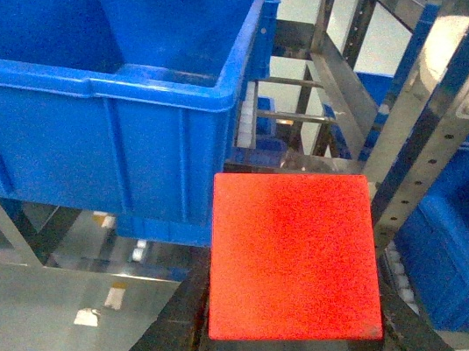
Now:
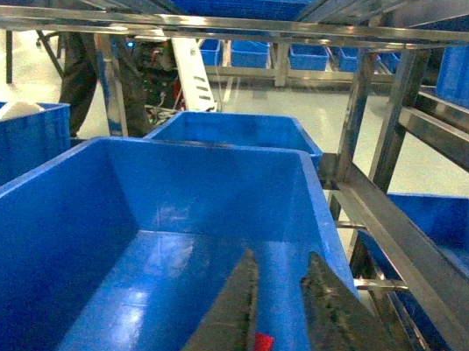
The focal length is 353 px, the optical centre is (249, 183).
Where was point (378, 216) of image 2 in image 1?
[335, 76]
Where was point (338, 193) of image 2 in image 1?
[311, 63]
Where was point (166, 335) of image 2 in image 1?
hidden
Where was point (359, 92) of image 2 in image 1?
out of view
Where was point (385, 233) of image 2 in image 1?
[336, 87]
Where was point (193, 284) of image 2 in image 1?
hidden
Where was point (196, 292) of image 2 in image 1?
hidden
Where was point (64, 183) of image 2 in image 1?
[57, 1]
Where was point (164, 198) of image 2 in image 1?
[144, 33]
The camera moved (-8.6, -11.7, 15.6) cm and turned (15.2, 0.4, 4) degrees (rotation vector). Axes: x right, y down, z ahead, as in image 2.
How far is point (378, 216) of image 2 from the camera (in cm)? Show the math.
In image 1: (335, 76)
Lens distortion: small
With the camera's turn undone = (335, 76) rotated by (-15.2, -0.4, -4) degrees = (324, 167)
Disparity in x = 324 - 378 = -54 px
Pixels from centre = 324 - 249 = 75 px
Depth = (focal length * move right - pixels from centre * move ahead) / disparity = (353 * (-8.6) - 75 * 15.6) / (-54) = (-3035.8 - 1170) / (-54) = -4205.8 / (-54) = 77.9 cm
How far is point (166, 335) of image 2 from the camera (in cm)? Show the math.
In image 1: hidden, so can't triangulate
Depth: about 41.6 cm
